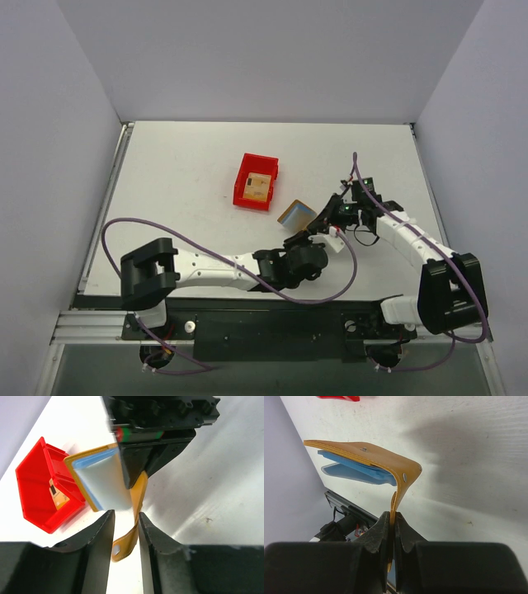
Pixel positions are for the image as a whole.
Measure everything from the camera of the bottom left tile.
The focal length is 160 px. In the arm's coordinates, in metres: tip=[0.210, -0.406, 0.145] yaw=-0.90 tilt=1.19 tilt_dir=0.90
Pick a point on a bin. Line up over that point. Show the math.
Bin: at (37, 478)
Spot straight below the gripper: (167, 524)
Offset right in the picture ≈ -0.326 m
Offset up in the picture ≈ 0.122 m
Picture right, in the arm's axes = (cos(yaw), sin(yaw)) = (cos(-0.90), sin(-0.90)) = (0.622, -0.783)
Picture up, in the arm's axes = (-sin(yaw), cos(yaw)) = (0.783, 0.622)
Move = offset right * picture right + offset up * picture up = -0.326 * (0.622, -0.783) + 0.122 * (0.783, 0.622) = (-0.107, 0.331) m
Target = tip + move = (0.210, -0.406) + (-0.107, 0.331) = (0.103, -0.075) m
Distance to move = sqrt((-0.107)^2 + 0.331^2) = 0.348 m
Lined up already (within 0.02 m)? 0.348 >= 0.02, so no
